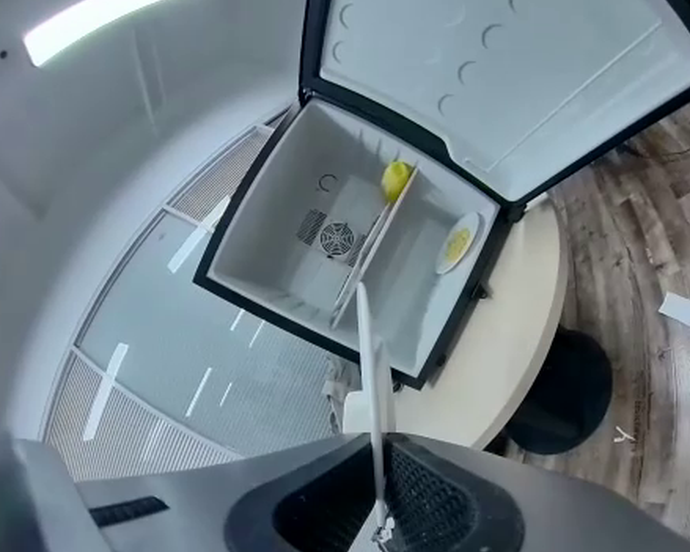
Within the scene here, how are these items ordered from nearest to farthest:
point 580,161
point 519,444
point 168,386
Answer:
point 580,161, point 519,444, point 168,386

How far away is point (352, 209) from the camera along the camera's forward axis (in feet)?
2.020

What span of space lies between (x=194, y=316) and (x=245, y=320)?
1.044ft

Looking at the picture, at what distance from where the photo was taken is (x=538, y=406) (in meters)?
0.502

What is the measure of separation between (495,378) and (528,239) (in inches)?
9.92

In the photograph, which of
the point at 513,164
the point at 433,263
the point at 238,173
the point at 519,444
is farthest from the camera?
the point at 238,173

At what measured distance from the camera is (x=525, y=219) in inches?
15.09

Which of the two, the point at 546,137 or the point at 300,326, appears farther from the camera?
the point at 300,326

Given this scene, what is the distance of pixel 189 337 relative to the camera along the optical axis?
1.250 metres

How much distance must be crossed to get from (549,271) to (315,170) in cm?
55.4

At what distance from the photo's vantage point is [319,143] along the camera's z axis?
525mm

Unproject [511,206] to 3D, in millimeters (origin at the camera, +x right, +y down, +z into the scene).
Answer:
(321, -149, 401)

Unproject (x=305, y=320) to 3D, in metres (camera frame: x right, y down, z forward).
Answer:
(-0.069, 0.075, 0.410)

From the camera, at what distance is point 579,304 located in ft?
2.543

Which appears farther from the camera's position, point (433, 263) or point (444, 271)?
point (433, 263)

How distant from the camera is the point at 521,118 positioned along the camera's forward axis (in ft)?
0.829

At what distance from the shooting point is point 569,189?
113.5 cm

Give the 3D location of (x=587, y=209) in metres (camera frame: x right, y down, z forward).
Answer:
(1.335, -0.446, 0.947)

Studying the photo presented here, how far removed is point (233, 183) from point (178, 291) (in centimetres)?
93.9

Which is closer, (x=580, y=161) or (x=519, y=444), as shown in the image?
(x=580, y=161)

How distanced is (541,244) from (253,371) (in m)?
1.370

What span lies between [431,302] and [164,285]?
5.202 feet

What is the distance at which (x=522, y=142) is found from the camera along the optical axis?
10.81 inches
